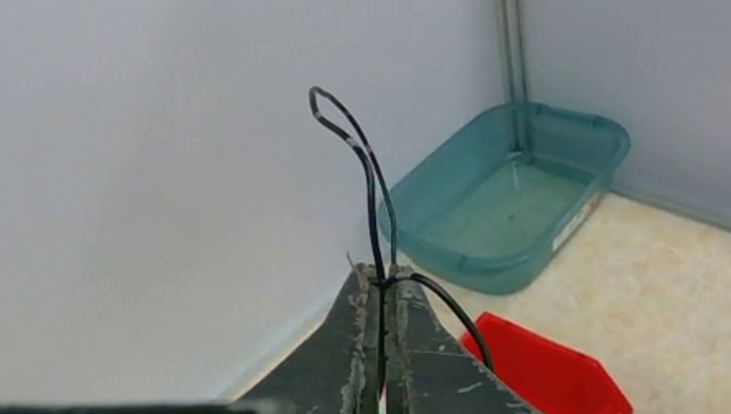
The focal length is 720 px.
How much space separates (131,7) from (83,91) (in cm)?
9.1

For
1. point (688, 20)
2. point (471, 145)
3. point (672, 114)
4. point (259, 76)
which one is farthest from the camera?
point (471, 145)

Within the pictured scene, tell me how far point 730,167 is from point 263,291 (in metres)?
0.65

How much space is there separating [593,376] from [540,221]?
33.9 cm

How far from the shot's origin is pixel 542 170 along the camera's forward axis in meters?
1.12

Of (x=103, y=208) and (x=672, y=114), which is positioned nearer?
(x=103, y=208)

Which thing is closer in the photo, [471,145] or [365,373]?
[365,373]

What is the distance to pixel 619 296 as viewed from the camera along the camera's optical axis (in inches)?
34.85

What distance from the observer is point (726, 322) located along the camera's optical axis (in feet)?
2.68

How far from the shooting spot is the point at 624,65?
3.234 ft

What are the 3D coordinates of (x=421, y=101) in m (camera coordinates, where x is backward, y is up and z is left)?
(-1.018, 0.152, -0.081)

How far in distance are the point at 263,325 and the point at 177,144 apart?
29.4 centimetres

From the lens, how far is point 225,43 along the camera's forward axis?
29.80 inches

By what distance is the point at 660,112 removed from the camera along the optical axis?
3.237ft

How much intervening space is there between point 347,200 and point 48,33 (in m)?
0.45

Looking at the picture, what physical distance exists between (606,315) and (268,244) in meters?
0.43

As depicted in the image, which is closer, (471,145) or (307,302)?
(307,302)

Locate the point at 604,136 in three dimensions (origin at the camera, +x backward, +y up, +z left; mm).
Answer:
(-1043, 105, -355)

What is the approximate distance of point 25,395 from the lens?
2.406 ft

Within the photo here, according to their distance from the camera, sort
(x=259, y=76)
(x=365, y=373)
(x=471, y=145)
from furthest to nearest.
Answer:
(x=471, y=145)
(x=259, y=76)
(x=365, y=373)

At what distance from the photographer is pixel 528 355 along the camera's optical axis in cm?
77.4

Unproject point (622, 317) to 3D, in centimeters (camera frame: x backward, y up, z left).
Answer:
(-85.5, -13.3, -31.2)

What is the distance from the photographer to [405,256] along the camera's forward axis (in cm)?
101.1
